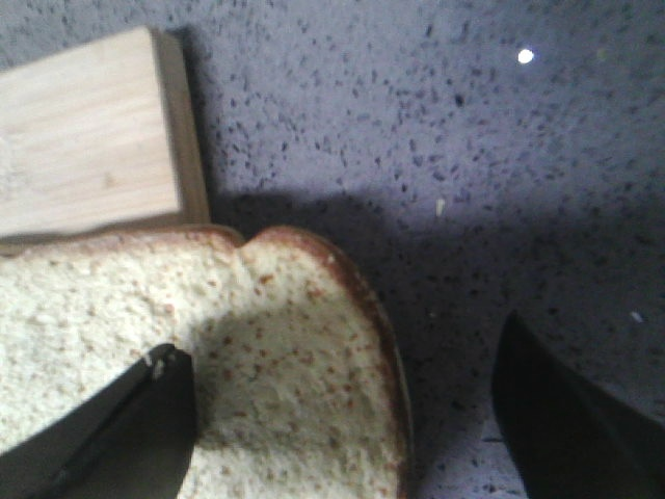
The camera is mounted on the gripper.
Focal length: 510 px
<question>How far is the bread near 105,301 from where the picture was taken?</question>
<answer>13.1cm</answer>
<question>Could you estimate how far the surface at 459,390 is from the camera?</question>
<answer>14.3cm</answer>
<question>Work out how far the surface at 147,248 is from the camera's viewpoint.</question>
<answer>12.6cm</answer>
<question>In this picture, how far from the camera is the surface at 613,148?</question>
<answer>13.0cm</answer>
